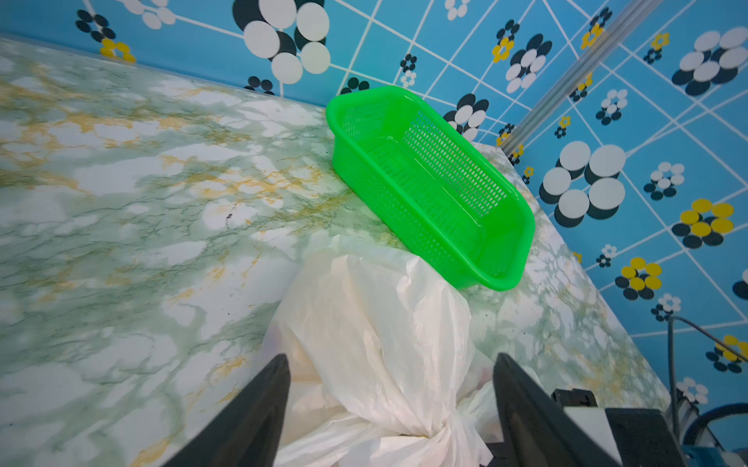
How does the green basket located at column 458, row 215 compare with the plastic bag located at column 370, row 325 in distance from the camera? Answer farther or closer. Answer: farther
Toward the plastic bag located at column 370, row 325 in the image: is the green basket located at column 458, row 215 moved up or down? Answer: down
